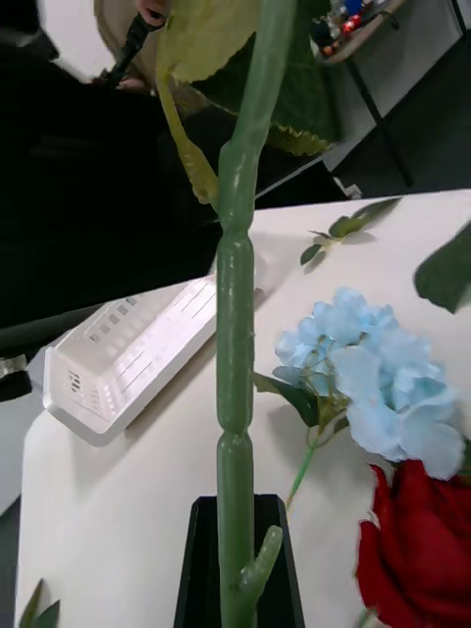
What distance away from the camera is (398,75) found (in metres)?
2.695

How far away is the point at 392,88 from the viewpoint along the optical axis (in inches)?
106.43

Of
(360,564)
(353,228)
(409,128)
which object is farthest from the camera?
(409,128)

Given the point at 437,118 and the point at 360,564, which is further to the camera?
the point at 437,118

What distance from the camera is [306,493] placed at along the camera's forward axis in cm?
31.7

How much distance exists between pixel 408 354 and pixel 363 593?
133 mm

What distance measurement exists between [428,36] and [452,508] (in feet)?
11.499

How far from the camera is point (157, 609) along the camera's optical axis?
13.09 inches

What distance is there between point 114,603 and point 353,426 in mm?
316

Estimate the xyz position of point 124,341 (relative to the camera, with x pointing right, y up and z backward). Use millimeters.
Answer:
(-216, -54, -783)

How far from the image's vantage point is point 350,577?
0.254m

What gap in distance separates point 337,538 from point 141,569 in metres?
0.211

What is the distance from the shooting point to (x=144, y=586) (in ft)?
1.179

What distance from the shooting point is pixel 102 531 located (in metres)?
0.455

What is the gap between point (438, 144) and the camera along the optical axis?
2.059 metres

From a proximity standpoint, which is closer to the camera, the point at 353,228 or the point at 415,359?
the point at 415,359

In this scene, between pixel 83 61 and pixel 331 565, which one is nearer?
pixel 331 565

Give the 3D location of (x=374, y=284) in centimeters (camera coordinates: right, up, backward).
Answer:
(16.5, 3.6, -44.3)

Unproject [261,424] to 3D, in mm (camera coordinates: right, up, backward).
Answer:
(33, -115, -406)

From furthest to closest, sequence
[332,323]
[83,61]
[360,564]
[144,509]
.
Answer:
[83,61] → [144,509] → [332,323] → [360,564]

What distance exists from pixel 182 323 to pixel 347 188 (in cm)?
187.5

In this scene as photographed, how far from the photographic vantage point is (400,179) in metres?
2.066

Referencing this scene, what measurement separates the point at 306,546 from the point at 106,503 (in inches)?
11.87
